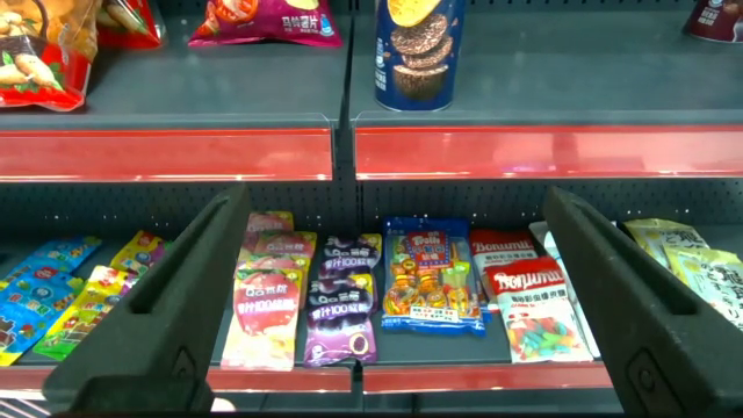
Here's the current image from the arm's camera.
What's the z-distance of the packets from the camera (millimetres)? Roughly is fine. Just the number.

629

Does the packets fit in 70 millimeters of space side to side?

no

